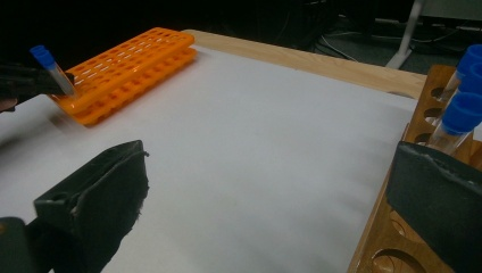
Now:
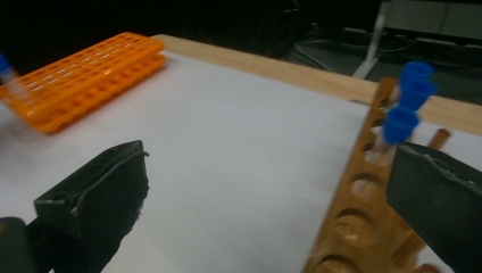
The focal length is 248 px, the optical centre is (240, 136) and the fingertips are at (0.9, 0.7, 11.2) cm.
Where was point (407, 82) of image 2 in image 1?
[473, 66]
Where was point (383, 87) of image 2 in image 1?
[435, 74]
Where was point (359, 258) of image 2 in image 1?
[421, 253]
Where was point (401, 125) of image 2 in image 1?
[469, 113]
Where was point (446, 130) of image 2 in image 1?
out of view
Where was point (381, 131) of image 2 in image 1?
[437, 121]
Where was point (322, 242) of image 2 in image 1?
[377, 237]
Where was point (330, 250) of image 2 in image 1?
[386, 245]
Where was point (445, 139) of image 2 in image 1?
out of view
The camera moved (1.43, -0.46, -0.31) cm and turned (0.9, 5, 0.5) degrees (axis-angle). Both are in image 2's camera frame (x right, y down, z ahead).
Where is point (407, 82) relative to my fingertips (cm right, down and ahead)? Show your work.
Match in image 1: (473, 66)
Lens distortion: small
Without the rotation = (473, 66) rotated by (-0.9, -5, -0.5) degrees = (434, 73)
Parallax in x = 434 - 407 = 27 px
Pixels from centre = 434 - 240 = 194 px
Depth = (focal length * move right - pixels from centre * move ahead) / parallax = (248 * 1.43 - 194 * (-0.31)) / 27 = (354.64 - (-60.14)) / 27 = 414.78 / 27 = 15.4 cm
Right of the camera = (x - centre x) * depth / focal length = (407 - 240) * 15.4 / 248 = 10.4 cm
Down from the camera = (y - centre y) * depth / focal length = (82 - 136) * 15.4 / 248 = -3.4 cm
From the fingertips = (right, down, depth) - fingertips = (10.4, -3.4, 15.4) - (0.9, 0.7, 11.2) = (9.5, -4.1, 4.2) cm
Between the fingers? no
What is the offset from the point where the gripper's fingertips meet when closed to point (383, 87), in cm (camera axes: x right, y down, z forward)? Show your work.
Match in image 1: (435, 74)
Lens distortion: small
Without the rotation = (435, 74) rotated by (-0.9, -5, -0.5) degrees = (401, 80)
Parallax in x = 401 - 383 = 18 px
Pixels from centre = 401 - 240 = 161 px
Depth = (focal length * move right - pixels from centre * move ahead) / parallax = (248 * 1.43 - 161 * (-0.31)) / 18 = (354.64 - (-49.91)) / 18 = 404.55 / 18 = 22.5 cm
Right of the camera = (x - centre x) * depth / focal length = (383 - 240) * 22.5 / 248 = 13.0 cm
Down from the camera = (y - centre y) * depth / focal length = (87 - 136) * 22.5 / 248 = -4.4 cm
From the fingertips = (right, down, depth) - fingertips = (13.0, -4.4, 22.5) - (0.9, 0.7, 11.2) = (12.1, -5.1, 11.3) cm
Between the fingers? no
